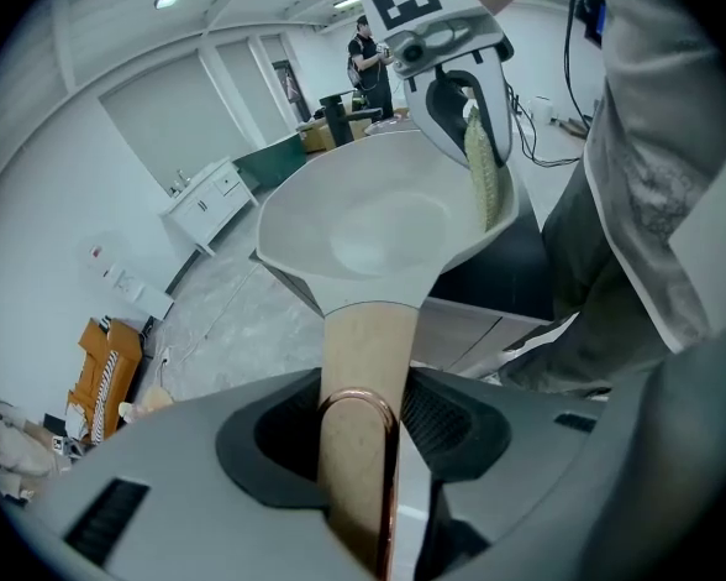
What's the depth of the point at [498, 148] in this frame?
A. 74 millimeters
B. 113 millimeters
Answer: B
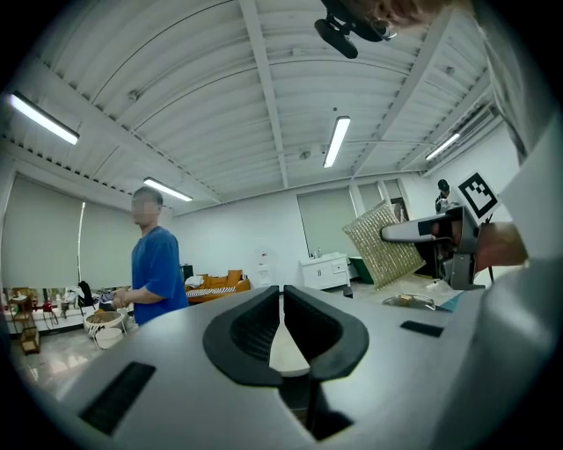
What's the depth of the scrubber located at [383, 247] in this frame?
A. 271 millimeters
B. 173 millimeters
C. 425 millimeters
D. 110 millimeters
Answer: B
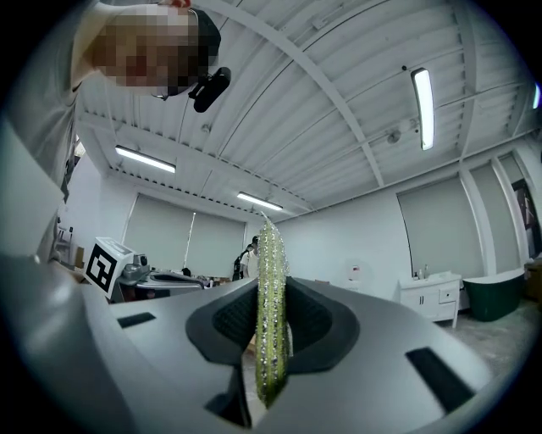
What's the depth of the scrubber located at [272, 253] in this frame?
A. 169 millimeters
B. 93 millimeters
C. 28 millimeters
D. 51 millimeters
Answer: B
